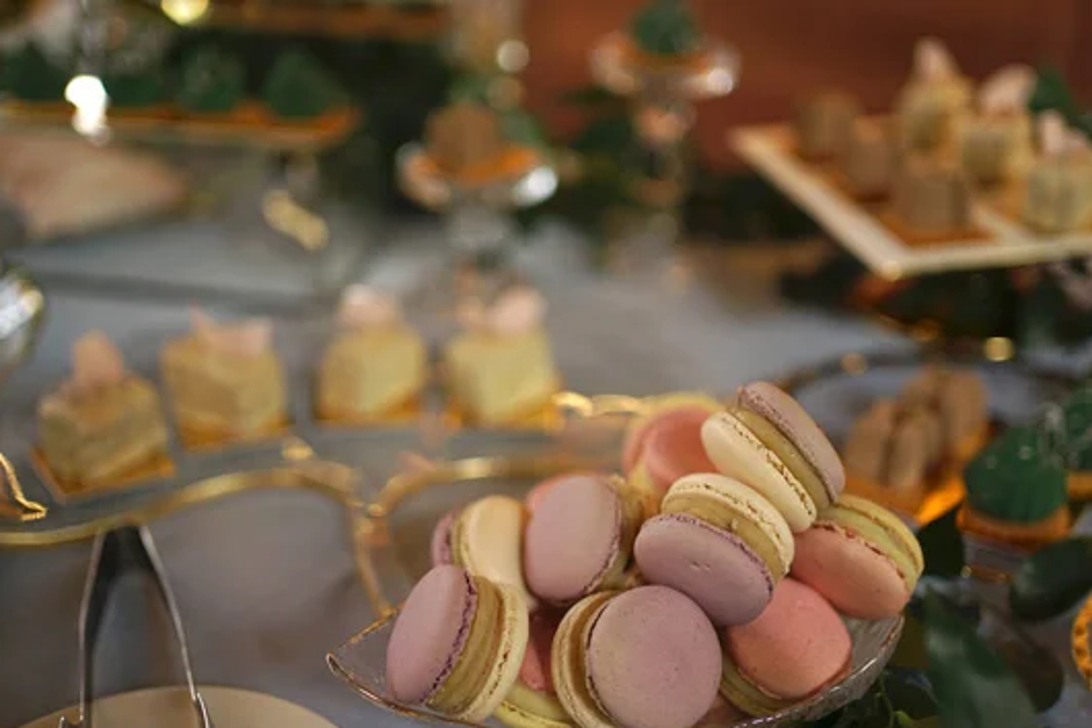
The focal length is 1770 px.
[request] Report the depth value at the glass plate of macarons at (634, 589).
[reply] About 51.9 cm
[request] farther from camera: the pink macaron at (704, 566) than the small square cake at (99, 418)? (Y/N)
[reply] N
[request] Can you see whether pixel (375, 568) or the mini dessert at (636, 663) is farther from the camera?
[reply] Pixel (375, 568)
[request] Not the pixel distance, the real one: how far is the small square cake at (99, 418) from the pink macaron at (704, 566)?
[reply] About 31.0 cm
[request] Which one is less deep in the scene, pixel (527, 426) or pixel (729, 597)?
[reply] Pixel (729, 597)
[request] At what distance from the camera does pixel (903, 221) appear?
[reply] About 79.6 cm
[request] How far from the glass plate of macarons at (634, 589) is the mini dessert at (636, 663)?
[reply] About 2.5 cm
